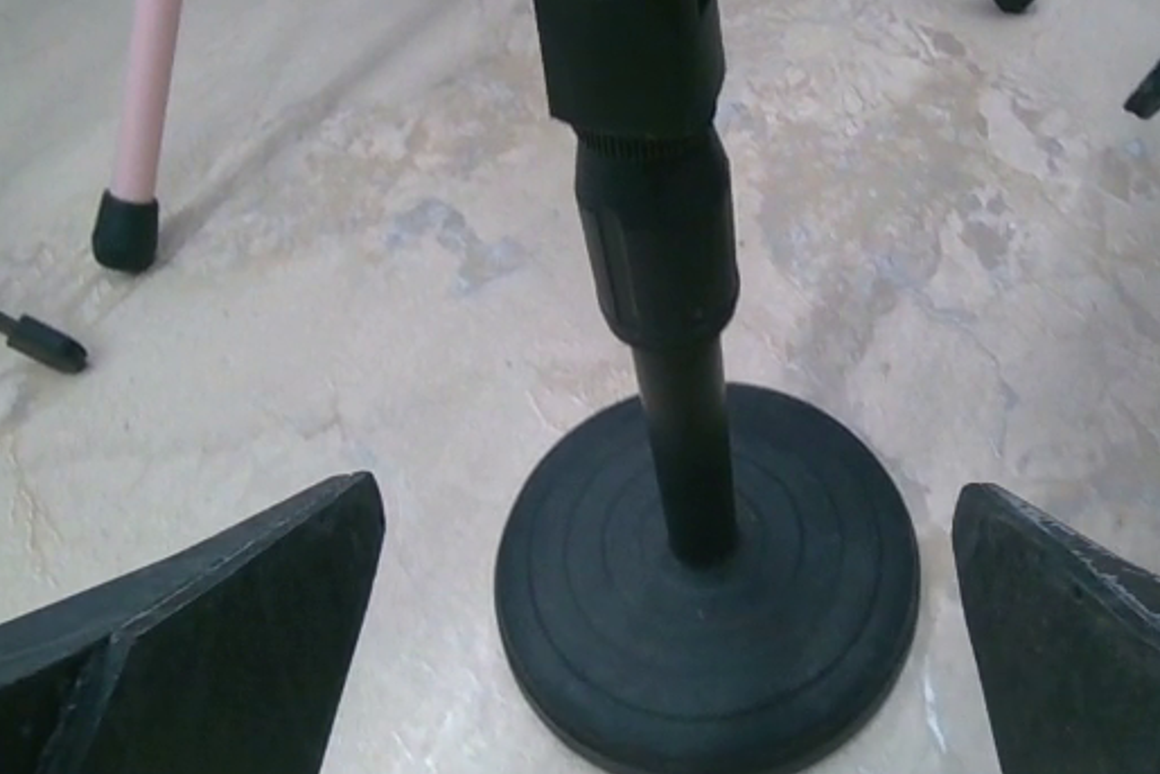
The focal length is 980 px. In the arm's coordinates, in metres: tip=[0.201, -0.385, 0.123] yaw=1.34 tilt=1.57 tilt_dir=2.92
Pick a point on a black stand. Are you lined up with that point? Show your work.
Black stand: at (709, 551)
Where the gripper would land if lowered straight down: (716, 738)
Error right in the picture ≈ 0.000 m
Error up in the picture ≈ 0.039 m
Picture right, in the arm's axes = (cos(yaw), sin(yaw)) = (cos(1.34), sin(1.34)) = (0.229, 0.973)
Picture up, in the arm's axes = (-sin(yaw), cos(yaw)) = (-0.973, 0.229)
Move = error right · picture right + error up · picture up = 0.000 · (0.229, 0.973) + 0.039 · (-0.973, 0.229) = (-0.038, 0.009) m
Goal = tip + move = (0.201, -0.385) + (-0.038, 0.009) = (0.163, -0.376) m
Length of the move = √((-0.038)² + 0.009²) = 0.039 m
Lined up (within 0.02 m)? 0.039 ≥ 0.02, so no
